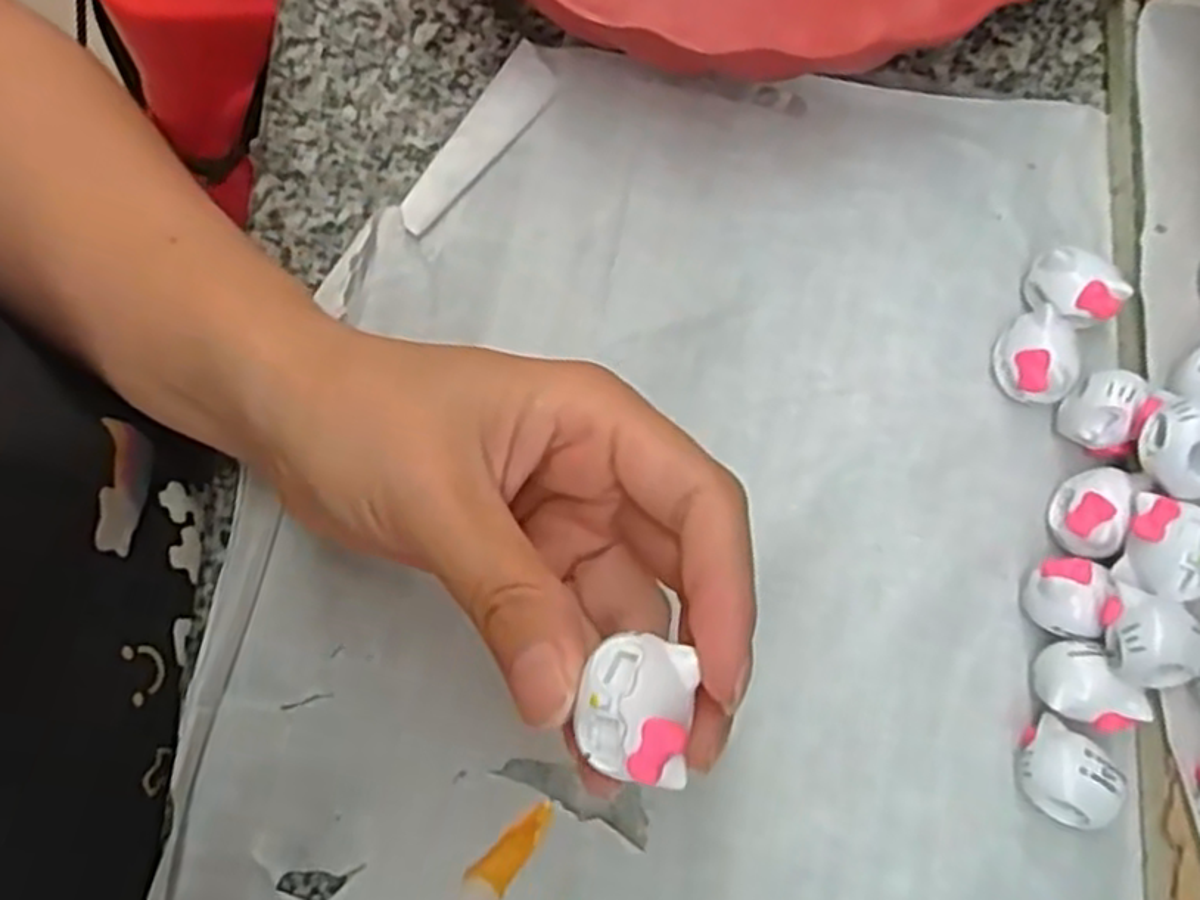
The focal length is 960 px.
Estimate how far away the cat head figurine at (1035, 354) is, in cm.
26.6
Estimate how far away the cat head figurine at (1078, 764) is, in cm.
24.3
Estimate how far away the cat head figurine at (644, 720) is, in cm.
16.8
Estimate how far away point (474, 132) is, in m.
0.290
